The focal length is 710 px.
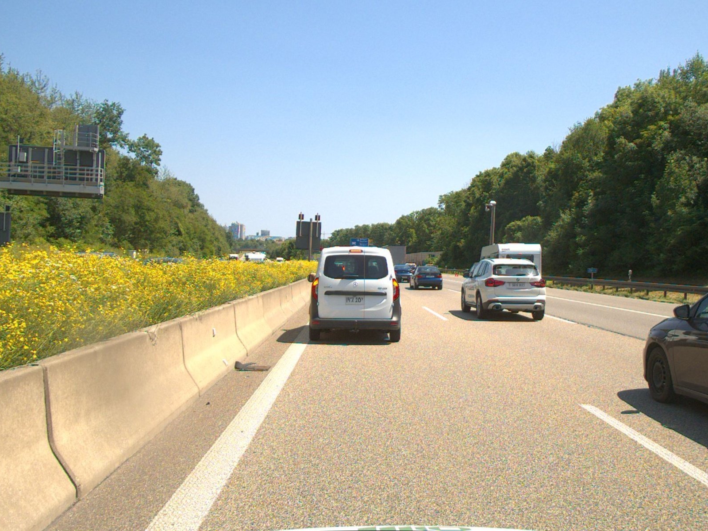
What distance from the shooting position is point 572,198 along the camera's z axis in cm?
7495

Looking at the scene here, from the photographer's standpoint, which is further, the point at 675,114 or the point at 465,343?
the point at 675,114

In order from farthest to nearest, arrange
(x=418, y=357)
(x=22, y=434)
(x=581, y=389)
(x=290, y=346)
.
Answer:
(x=290, y=346)
(x=418, y=357)
(x=581, y=389)
(x=22, y=434)

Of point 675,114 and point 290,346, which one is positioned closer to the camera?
point 290,346

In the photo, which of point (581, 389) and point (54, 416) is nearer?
point (54, 416)

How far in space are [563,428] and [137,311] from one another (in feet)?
13.2

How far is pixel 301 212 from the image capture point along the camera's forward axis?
52395 mm

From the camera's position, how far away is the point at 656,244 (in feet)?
165

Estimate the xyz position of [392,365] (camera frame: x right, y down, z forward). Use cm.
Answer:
(57, 142, 1063)

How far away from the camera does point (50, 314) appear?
4882 mm

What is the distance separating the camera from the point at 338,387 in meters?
8.72

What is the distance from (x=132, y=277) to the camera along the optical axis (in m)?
7.86

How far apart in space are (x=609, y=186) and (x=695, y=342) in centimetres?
5270

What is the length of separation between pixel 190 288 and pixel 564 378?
5077mm

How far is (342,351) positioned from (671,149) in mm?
49326

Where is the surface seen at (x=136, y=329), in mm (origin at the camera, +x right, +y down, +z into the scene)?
(-2011, 566, 6672)

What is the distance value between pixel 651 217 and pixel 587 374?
4568 cm

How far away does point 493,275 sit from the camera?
19538 mm

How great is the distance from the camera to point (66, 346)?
16.7ft

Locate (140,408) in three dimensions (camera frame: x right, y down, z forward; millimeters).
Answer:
(-1803, 1151, 6090)

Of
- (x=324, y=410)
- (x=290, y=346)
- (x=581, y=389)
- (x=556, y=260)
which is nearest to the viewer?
(x=324, y=410)

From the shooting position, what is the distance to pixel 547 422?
6.83 meters

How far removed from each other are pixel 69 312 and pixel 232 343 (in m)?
5.67
